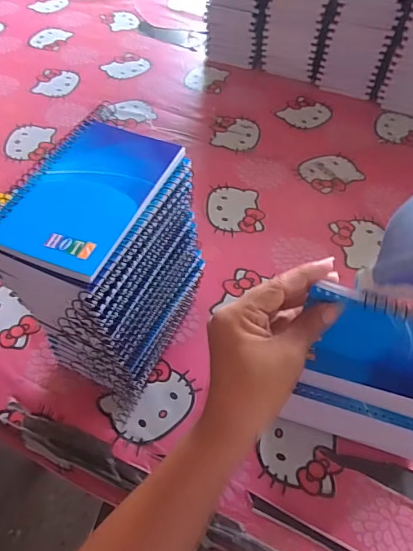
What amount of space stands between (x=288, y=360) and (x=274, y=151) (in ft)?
1.41

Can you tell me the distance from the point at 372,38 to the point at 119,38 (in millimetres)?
451

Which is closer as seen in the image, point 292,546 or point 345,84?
point 292,546

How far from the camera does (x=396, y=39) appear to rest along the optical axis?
0.64 meters

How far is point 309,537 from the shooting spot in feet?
1.15

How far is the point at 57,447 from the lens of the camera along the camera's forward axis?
0.38 m

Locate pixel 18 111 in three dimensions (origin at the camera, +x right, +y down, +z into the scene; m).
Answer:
(-0.294, -0.256, 0.679)

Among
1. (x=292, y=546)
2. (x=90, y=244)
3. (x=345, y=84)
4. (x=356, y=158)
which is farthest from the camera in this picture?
(x=345, y=84)

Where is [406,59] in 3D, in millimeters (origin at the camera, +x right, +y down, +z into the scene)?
(290, -313, 647)

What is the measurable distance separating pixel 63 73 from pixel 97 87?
0.237 feet

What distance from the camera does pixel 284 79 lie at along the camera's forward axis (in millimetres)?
747

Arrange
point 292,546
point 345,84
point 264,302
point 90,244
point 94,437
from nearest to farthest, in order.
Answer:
point 90,244, point 264,302, point 292,546, point 94,437, point 345,84

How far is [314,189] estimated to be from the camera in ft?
1.95

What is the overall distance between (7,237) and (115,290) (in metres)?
0.07

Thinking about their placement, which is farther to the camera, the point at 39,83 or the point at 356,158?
the point at 39,83

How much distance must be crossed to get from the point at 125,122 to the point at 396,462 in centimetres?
56.2

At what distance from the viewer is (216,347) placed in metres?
0.29

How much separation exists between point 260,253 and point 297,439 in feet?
0.71

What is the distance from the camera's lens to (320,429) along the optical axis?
40.3cm

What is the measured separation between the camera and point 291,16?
0.68 metres

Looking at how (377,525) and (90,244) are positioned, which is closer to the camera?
(90,244)

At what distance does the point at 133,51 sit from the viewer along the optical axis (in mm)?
795

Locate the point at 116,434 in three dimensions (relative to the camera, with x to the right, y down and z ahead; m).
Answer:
(-0.081, 0.142, 0.392)
